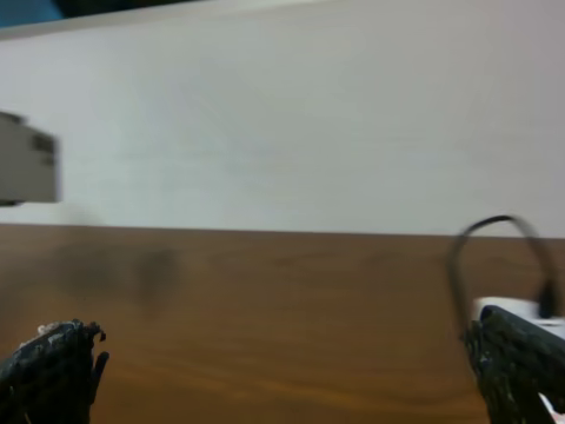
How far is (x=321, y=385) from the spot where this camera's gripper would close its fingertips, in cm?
28.3

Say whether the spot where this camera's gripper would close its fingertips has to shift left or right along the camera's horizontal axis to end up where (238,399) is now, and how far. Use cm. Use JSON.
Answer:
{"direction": "left", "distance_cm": 3.6}

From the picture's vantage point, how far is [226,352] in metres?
0.394

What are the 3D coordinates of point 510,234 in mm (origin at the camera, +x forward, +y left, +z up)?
(587, -346, -35)

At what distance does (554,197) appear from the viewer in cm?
55.6

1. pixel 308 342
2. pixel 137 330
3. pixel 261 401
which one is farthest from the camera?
pixel 137 330

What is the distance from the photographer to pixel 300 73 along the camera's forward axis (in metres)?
0.566

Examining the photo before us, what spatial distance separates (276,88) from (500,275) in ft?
1.321

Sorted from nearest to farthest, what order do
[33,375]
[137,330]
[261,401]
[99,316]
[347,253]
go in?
[33,375], [261,401], [137,330], [99,316], [347,253]

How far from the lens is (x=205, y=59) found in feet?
1.938

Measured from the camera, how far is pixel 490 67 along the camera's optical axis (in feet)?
1.684

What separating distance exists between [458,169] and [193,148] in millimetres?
422

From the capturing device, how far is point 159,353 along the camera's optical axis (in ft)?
1.311

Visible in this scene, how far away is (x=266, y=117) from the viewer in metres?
0.603

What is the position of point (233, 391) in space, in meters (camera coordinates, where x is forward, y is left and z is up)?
(0.347, 0.045, -0.163)

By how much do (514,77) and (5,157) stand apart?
59.8cm

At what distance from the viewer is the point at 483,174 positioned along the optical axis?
0.565 metres

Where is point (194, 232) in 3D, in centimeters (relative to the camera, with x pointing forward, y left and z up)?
(68.4, 15.8, -3.7)

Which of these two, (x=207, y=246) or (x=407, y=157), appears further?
(x=207, y=246)

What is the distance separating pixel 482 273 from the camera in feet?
1.620

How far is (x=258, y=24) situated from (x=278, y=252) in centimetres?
34.0

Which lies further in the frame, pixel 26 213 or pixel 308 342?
pixel 26 213

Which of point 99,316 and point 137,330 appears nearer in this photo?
point 137,330

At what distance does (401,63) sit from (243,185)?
30.9cm

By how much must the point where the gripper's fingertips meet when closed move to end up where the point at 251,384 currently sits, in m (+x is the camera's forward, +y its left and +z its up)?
(0.259, 0.026, -0.126)

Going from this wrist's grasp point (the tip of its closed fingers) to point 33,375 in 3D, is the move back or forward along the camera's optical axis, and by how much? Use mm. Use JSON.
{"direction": "back", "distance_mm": 25}

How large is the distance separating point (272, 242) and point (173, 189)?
0.212 m
